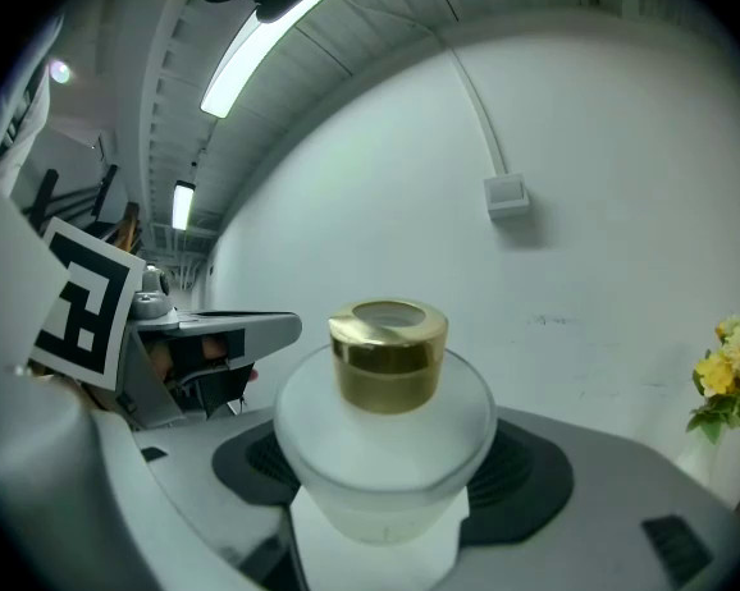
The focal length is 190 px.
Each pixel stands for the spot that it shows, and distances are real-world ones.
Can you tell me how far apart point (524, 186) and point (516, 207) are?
4.6 centimetres

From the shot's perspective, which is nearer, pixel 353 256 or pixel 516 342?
pixel 516 342

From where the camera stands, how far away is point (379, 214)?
543 millimetres

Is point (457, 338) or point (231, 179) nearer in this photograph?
point (457, 338)

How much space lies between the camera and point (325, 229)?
702 mm

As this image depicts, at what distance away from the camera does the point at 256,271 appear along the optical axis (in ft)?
3.763

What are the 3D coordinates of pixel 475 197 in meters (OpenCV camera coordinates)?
(0.234, -0.224, 0.373)

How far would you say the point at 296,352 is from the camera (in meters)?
0.791

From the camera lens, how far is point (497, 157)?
33.6 centimetres

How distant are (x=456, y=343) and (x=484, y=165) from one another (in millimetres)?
418

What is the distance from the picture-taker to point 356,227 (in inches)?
23.58

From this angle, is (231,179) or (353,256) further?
(231,179)

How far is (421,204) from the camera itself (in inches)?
18.03

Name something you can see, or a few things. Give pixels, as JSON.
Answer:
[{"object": "gold cap", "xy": [387, 352]}, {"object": "small frosted white bottle", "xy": [384, 454]}]

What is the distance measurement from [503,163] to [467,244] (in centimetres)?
21.5

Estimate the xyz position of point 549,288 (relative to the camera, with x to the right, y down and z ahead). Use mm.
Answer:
(335, -17, 276)

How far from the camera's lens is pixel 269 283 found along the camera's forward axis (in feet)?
3.279

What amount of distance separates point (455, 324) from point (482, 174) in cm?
35.2
